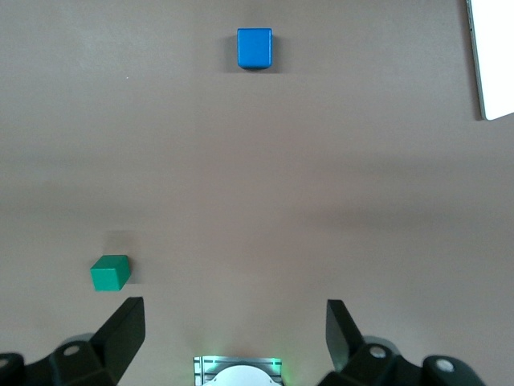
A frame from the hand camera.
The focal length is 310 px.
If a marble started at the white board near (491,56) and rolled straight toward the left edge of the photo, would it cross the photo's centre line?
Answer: yes
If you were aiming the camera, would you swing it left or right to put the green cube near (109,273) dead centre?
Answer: left
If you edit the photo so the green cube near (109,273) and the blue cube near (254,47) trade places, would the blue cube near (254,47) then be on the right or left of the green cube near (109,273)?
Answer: left
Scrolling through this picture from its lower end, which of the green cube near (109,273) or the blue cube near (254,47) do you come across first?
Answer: the green cube
